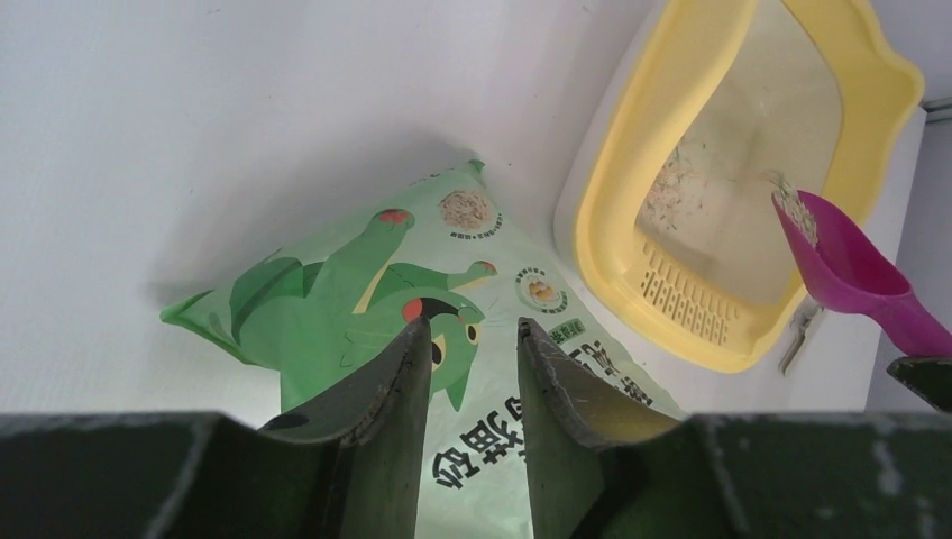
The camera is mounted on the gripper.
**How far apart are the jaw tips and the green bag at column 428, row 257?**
153 mm.

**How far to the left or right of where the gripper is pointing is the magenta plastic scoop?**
Approximately 280 mm to the right.

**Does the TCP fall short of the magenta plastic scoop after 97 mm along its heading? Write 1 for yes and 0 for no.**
1

